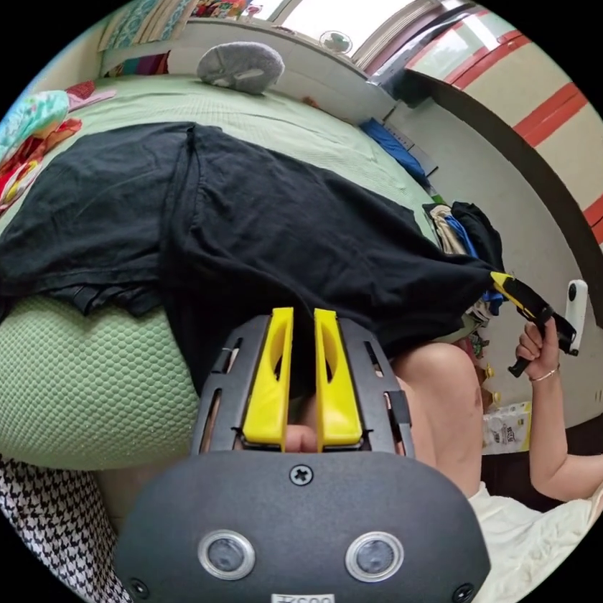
Checking: how far is pixel 314,194 from pixel 393,193?
[A] 23 centimetres
[B] 47 centimetres
[C] 94 centimetres
-> [B] 47 centimetres
What depth does the camera see pixel 142,273 at?
[A] 8 centimetres
[B] 16 centimetres
-> [B] 16 centimetres
need distance pixel 393,170 to pixel 235,373
[A] 61 centimetres
[B] 121 centimetres
-> [B] 121 centimetres
Checking: how far is pixel 393,170 from my camera right now?
[A] 89 centimetres
[B] 155 centimetres
[C] 269 centimetres
-> [A] 89 centimetres
If you measured straight from pixel 151,181 to pixel 142,273 with a ruler, what would you get?
[A] 14 centimetres
[B] 7 centimetres
-> [A] 14 centimetres
